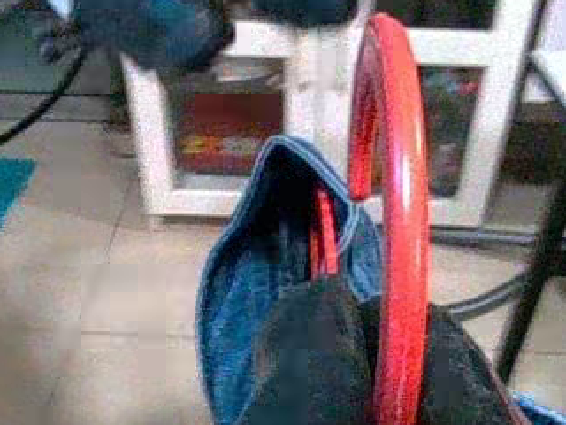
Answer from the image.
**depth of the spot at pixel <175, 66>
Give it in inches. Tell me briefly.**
Estimated at 7.2in.

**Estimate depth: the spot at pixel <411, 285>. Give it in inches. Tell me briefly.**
2.5in.

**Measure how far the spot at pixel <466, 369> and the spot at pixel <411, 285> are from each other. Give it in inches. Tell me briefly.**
0.5in or so.

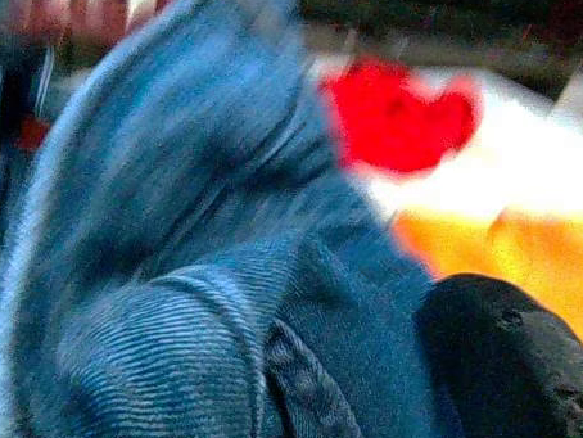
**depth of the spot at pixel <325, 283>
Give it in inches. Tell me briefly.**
Estimated at 3.9in.

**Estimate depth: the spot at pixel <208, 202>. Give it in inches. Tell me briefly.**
4.1in.

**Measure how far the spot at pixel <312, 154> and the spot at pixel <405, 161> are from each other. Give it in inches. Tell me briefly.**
18.0in or so.

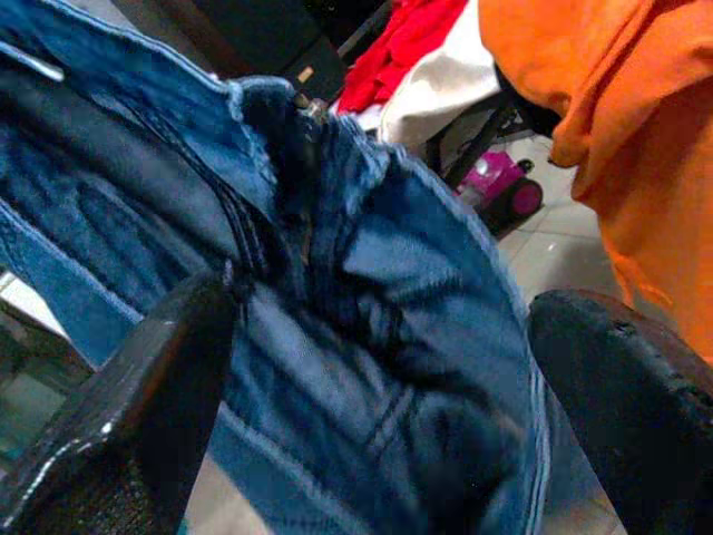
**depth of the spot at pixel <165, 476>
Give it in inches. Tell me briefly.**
Estimated at 2.6in.

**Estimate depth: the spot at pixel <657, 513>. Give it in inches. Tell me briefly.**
2.6in.

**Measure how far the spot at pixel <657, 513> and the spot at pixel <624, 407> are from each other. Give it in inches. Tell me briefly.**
0.6in or so.

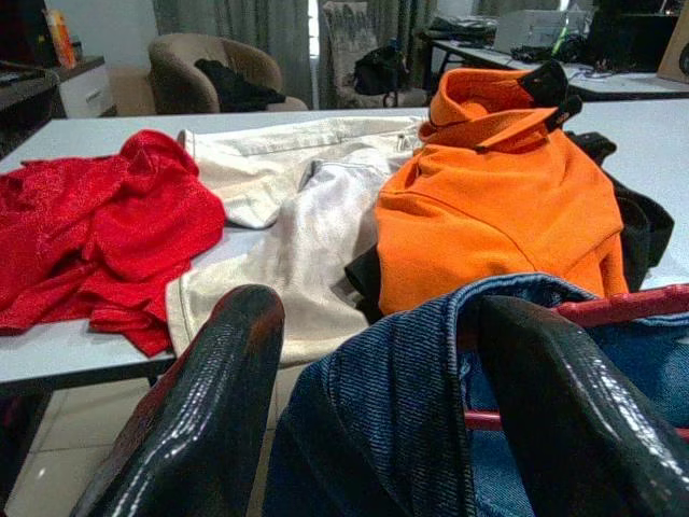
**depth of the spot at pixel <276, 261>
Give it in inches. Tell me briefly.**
Estimated at 14.8in.

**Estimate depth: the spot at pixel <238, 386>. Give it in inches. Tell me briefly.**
2.7in.

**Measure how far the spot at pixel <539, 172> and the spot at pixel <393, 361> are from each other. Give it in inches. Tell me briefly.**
13.5in or so.

